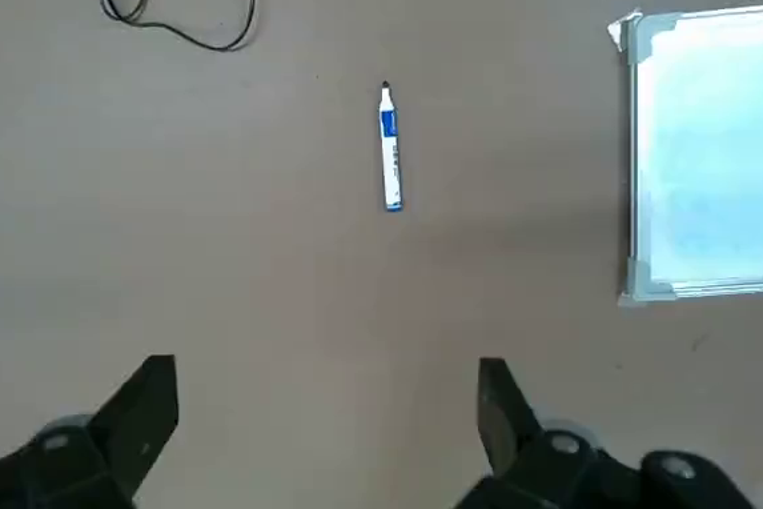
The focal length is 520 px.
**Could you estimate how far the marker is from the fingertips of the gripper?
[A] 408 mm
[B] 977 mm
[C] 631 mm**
A

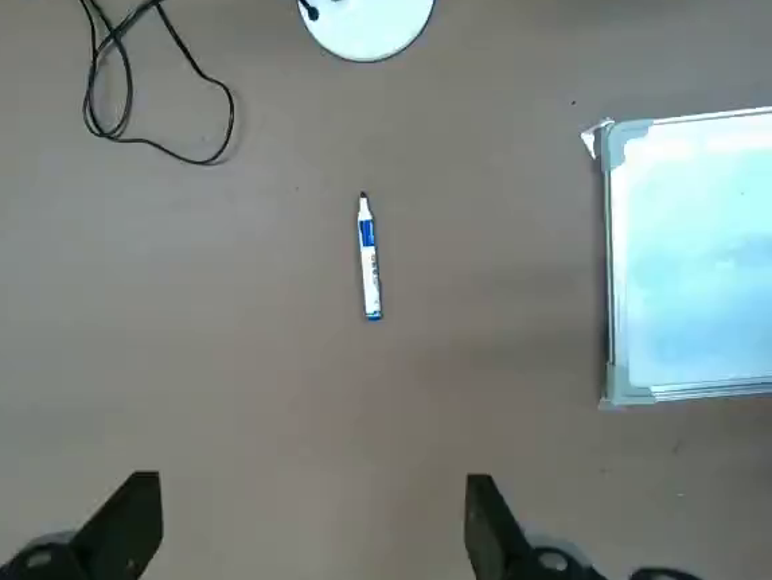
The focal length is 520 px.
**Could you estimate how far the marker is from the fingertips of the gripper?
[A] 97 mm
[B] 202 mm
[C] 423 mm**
C

